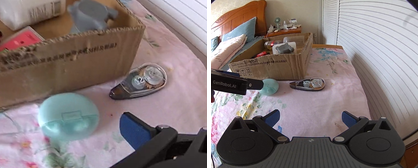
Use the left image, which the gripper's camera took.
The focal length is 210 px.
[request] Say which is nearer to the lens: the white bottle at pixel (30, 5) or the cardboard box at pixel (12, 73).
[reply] cardboard box
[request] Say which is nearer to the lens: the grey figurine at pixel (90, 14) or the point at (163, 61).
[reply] grey figurine at pixel (90, 14)
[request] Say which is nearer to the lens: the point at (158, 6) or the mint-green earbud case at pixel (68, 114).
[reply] mint-green earbud case at pixel (68, 114)
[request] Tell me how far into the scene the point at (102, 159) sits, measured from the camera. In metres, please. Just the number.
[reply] 0.189
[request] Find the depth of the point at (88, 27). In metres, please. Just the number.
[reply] 0.189
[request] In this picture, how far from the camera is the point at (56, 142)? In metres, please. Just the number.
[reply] 0.188
